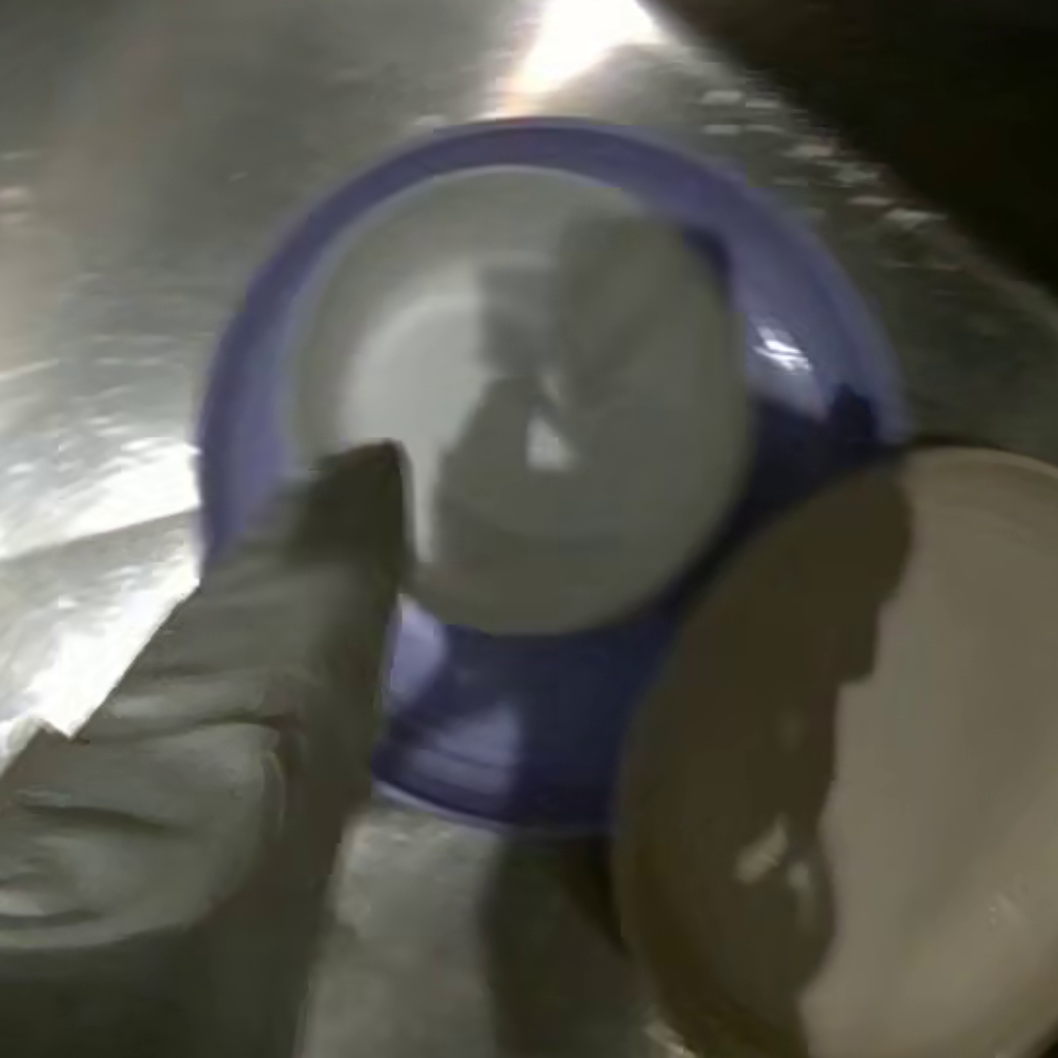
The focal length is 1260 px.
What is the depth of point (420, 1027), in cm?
35.1
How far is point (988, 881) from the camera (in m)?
0.367
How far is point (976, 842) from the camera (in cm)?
36.5
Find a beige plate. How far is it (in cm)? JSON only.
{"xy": [904, 824], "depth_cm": 35.9}
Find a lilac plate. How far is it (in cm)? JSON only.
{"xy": [504, 701], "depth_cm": 34.8}
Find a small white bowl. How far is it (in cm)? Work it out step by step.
Pixel: (514, 321)
Edges: (379, 210), (682, 569)
Size in pixels = sqrt((682 - 379)**2 + (569 - 210)**2) = 470 px
True size ~ 12.1 cm
Depth = focal length * true size / size in pixels = 1260 * 12.1 / 470 = 32.4 cm
